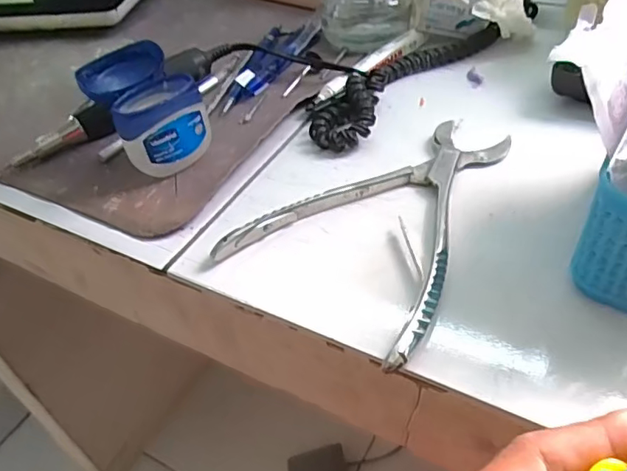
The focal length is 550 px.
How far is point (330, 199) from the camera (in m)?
0.312
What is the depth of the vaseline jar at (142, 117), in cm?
36.4
